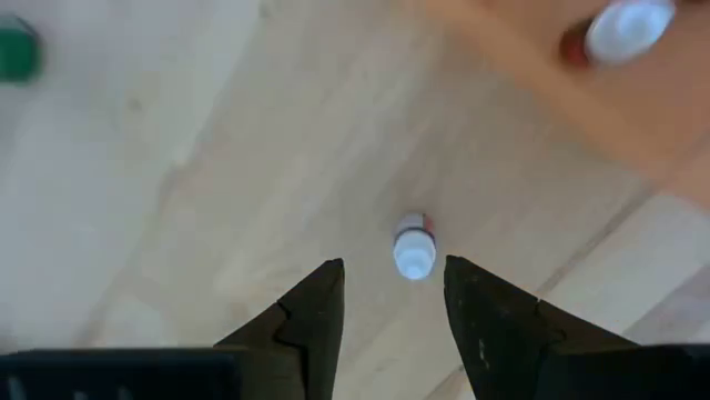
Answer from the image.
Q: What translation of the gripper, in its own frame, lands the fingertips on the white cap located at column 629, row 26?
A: 9.8 cm right / 7.3 cm up / 6.0 cm forward
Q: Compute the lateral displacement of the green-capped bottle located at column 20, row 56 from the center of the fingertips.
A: 17.9 cm left
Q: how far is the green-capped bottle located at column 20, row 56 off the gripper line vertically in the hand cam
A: 6.4 cm up
